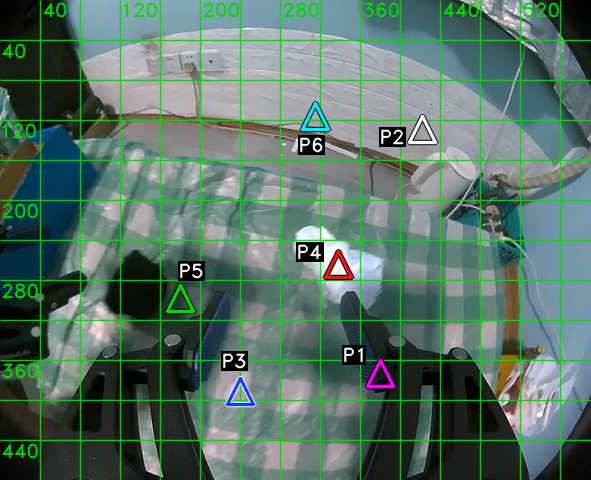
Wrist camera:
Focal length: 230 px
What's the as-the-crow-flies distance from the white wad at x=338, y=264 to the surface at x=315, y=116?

Best guess: 0.671 m.

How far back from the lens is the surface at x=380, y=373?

The depth is 0.062 m.

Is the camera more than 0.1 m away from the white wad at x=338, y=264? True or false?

true

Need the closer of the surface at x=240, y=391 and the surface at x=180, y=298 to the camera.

Should be the surface at x=240, y=391.

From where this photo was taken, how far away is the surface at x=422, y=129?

Somewhere near 0.587 m.

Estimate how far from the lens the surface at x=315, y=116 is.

Approximately 0.694 m.

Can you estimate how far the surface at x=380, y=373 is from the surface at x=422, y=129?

My estimate is 0.784 m.

